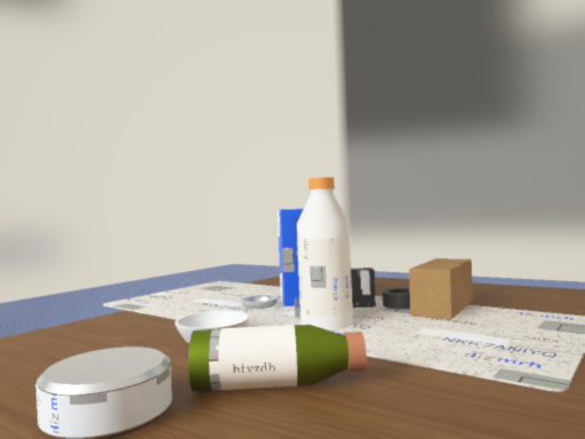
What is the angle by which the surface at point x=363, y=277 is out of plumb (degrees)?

0

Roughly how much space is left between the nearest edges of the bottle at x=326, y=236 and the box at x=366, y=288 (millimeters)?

52

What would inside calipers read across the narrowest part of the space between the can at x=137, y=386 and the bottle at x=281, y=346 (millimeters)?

13

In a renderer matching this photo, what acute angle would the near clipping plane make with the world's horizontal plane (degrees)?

89

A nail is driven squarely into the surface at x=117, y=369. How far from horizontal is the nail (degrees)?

90

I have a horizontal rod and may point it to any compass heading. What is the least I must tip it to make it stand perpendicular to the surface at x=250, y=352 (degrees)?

26

